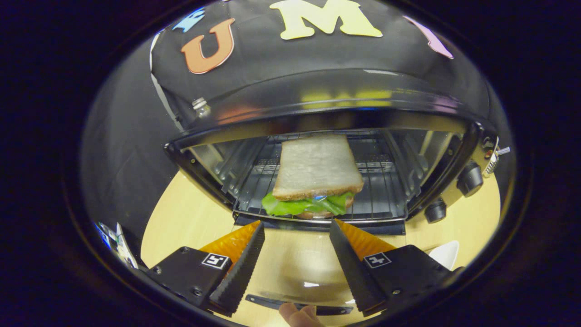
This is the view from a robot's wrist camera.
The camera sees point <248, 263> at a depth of 3 inches.
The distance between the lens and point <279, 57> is 14 inches.
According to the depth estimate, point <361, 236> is 4 inches from the camera.
